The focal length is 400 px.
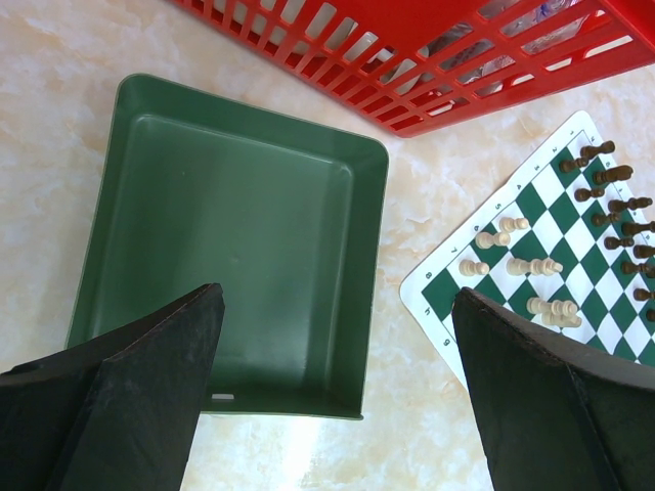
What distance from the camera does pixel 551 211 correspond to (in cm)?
43.7

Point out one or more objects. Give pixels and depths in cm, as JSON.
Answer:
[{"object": "red slatted plastic basket", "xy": [410, 25], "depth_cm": 21.9}, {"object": "dark green plastic tray", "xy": [246, 205], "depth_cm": 31.4}]

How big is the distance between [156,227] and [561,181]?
420mm

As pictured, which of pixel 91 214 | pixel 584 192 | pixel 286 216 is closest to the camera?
pixel 91 214

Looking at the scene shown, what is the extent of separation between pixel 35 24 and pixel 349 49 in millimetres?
214

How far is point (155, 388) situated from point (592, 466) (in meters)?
0.092

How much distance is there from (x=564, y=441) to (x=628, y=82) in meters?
0.598

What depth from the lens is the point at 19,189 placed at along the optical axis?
0.852 feet

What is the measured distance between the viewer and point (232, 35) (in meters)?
0.303

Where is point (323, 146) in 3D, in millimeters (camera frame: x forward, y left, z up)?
(318, 7, 79)

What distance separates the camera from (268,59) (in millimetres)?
328

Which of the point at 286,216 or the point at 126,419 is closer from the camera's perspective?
the point at 126,419

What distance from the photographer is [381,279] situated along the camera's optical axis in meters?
0.355

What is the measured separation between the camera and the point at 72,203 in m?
0.270

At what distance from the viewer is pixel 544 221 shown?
17.01 inches

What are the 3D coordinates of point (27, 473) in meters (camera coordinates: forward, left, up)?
(0.062, 0.048, -0.035)

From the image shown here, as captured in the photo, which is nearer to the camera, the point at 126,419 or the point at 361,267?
the point at 126,419

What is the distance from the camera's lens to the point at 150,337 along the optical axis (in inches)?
3.74
